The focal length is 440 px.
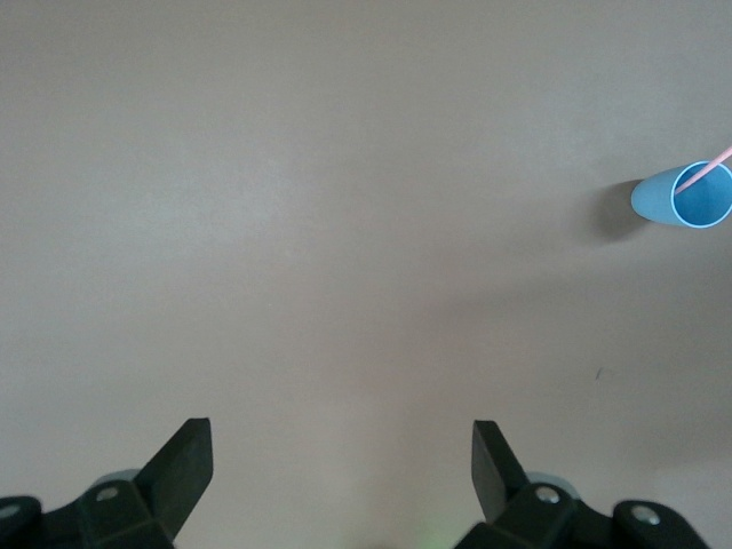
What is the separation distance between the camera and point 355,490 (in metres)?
0.69

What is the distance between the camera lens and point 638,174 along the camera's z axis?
61.6 centimetres

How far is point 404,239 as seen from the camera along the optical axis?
2.068 ft

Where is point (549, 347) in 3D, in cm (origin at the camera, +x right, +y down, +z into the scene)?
(26.6, 10.0, 65.4)

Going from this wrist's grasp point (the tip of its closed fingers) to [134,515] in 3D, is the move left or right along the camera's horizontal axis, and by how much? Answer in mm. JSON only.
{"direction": "left", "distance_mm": 41}

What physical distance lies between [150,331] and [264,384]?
186 mm

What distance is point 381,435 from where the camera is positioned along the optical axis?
675mm

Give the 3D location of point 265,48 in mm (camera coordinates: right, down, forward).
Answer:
(-139, -310, 591)

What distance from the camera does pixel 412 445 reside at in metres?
0.68

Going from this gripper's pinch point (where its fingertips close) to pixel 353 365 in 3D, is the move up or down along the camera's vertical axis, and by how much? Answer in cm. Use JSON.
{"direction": "down", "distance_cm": 6.5}

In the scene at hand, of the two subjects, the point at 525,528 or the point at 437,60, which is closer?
the point at 525,528

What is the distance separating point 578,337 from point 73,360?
0.75 metres

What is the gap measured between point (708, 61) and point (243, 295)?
715mm

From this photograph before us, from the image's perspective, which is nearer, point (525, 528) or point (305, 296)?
point (525, 528)

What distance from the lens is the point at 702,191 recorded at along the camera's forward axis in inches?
22.57

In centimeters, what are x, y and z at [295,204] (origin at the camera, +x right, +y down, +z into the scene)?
(-10.4, -10.6, 62.3)

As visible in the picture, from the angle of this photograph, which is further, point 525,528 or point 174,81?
point 174,81

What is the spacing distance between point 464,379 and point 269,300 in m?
0.31

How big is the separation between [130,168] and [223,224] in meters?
0.15

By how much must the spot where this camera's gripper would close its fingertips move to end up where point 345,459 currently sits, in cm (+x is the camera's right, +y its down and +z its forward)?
(-2.6, 21.5, 51.7)

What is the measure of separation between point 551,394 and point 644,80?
45.9cm

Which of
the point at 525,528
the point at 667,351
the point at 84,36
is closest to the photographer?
the point at 525,528

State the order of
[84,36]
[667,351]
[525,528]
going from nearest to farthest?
[525,528] → [84,36] → [667,351]

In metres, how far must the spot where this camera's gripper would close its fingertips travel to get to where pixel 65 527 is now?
0.09

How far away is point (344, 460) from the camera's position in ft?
2.24

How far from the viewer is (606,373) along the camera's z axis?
66.0 centimetres

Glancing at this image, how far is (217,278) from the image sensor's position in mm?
639
